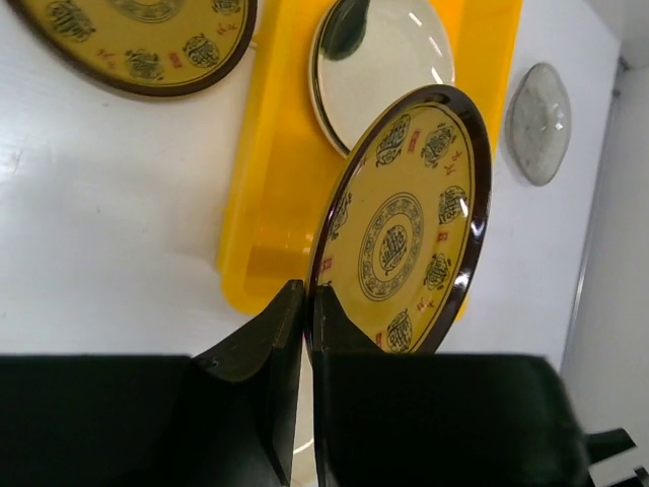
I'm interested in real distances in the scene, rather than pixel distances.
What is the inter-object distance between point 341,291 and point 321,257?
0.126 feet

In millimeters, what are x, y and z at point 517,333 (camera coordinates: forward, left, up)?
(577, -282, -125)

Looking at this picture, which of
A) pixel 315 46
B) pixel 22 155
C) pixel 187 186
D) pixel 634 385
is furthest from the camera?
pixel 634 385

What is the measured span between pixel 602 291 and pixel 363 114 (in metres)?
0.640

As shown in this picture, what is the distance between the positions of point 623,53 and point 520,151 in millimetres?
382

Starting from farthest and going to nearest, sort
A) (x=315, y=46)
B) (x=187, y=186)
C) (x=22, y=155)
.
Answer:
(x=315, y=46) > (x=187, y=186) > (x=22, y=155)

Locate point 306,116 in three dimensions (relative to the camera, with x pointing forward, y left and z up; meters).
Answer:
(0.327, 0.015, 0.108)

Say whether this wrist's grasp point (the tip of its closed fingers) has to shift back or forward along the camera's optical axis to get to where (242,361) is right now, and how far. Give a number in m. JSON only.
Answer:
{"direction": "back", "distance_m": 0.073}

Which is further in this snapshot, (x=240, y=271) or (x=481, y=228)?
(x=240, y=271)

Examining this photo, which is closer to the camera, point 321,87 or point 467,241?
point 467,241

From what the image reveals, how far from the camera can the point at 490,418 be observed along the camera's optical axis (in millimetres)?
31

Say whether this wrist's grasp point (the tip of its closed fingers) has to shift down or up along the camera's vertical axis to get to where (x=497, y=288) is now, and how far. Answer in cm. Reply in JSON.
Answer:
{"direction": "down", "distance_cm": 3.9}

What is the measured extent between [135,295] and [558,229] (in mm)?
605

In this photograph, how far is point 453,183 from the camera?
211 millimetres

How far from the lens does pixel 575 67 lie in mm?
589

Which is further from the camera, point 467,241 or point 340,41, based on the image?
point 340,41

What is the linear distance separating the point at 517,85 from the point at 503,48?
5.27 inches

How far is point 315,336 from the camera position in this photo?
3.74 inches

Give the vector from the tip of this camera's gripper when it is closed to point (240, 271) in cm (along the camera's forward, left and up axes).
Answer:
(10.0, 4.6, 0.2)

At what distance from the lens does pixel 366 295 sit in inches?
7.44

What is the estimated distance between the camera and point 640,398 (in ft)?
2.177

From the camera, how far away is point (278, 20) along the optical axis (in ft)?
0.799

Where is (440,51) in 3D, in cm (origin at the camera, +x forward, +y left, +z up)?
(36.5, -10.7, 18.1)

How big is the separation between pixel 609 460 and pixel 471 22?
0.456 m

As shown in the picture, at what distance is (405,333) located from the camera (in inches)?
8.63

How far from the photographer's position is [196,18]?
266mm

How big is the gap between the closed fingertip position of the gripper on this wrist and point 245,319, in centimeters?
18.3
